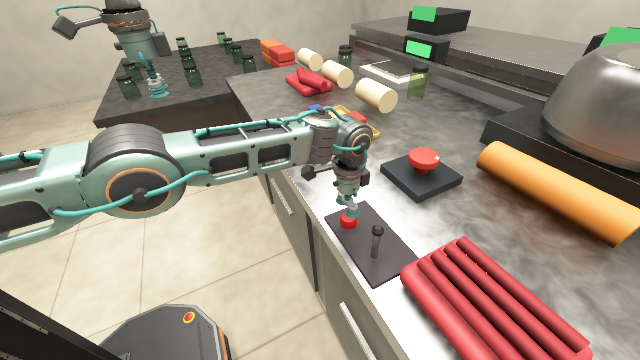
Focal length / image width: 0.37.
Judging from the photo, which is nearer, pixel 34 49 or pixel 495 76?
pixel 495 76

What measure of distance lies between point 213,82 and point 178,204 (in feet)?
3.507

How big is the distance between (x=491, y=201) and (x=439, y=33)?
2.037 m

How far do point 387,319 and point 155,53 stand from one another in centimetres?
64.8

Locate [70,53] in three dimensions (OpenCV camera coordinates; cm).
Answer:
(-349.7, -177.3, 356.7)

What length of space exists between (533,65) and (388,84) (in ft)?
2.906

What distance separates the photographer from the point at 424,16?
7.170 ft

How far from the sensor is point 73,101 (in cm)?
387.0

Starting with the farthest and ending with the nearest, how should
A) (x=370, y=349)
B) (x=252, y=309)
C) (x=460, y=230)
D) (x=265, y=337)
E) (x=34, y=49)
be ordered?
(x=34, y=49) → (x=252, y=309) → (x=265, y=337) → (x=370, y=349) → (x=460, y=230)

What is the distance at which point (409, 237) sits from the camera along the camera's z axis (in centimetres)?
62.1

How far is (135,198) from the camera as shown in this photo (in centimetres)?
27.7

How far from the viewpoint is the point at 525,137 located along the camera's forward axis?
0.784m

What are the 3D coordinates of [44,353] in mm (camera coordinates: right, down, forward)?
(-728, 459, 673)

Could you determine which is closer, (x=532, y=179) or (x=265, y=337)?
(x=532, y=179)

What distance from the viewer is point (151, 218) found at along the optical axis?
192.7 cm

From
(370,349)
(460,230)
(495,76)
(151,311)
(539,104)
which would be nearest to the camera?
(460,230)

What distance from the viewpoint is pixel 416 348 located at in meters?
0.442

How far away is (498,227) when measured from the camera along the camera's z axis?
631 millimetres

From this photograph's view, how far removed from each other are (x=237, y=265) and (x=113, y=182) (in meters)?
1.450

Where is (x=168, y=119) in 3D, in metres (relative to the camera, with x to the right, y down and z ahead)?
(-1.162, -0.464, 1.951)

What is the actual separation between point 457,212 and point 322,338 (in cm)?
96.5

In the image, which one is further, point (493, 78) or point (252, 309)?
point (493, 78)

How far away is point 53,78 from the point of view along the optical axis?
11.916 ft
